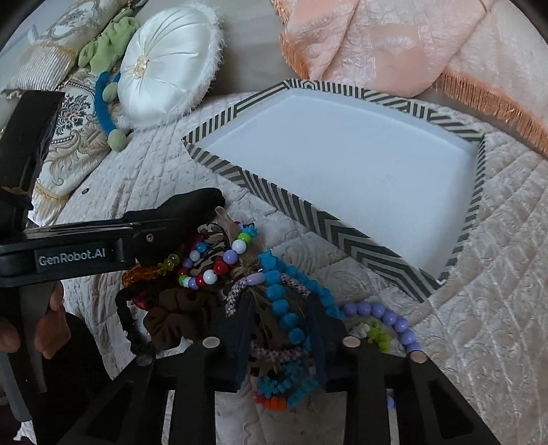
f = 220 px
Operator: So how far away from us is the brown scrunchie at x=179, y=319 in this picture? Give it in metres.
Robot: roughly 0.118 m
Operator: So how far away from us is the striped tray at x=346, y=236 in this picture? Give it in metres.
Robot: roughly 0.138 m
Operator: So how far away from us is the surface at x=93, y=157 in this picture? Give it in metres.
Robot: roughly 0.485 m
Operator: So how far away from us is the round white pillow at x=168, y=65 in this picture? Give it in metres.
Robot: roughly 0.375 m
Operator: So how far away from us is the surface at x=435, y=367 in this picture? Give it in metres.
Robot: roughly 0.051 m
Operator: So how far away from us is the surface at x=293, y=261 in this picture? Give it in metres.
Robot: roughly 0.166 m
